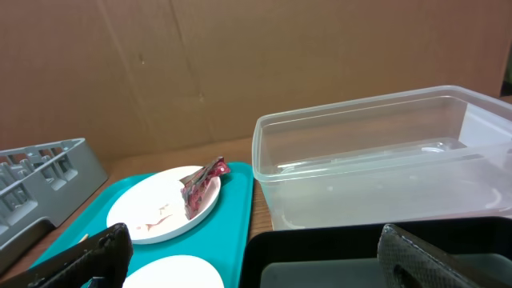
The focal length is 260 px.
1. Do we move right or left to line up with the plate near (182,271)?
left
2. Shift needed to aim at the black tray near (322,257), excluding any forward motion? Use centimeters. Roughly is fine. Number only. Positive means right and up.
[+8, -17]
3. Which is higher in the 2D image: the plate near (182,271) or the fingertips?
the fingertips
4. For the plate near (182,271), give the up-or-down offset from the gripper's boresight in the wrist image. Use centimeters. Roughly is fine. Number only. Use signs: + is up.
-16
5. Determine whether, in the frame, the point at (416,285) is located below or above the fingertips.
below
